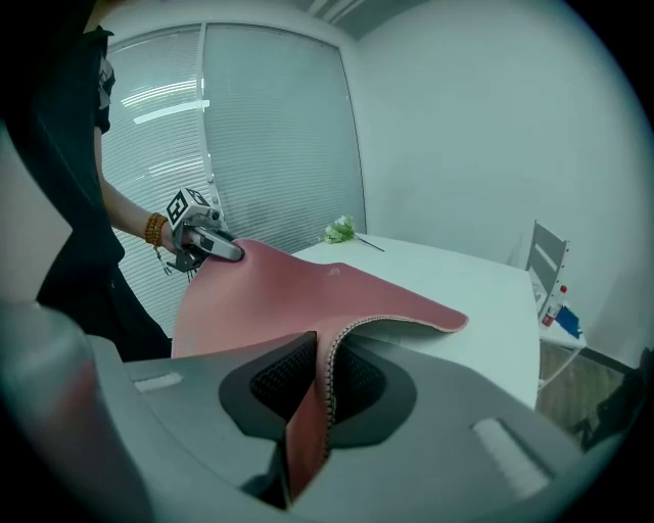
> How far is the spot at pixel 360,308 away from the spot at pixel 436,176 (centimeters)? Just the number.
108.6
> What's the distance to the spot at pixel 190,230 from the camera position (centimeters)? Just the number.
24.4
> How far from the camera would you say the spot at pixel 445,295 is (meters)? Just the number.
0.299
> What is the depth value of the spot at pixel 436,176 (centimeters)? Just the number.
84.3
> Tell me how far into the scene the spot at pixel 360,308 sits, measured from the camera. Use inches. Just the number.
12.1
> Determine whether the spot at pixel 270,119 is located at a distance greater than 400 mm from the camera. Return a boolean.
true
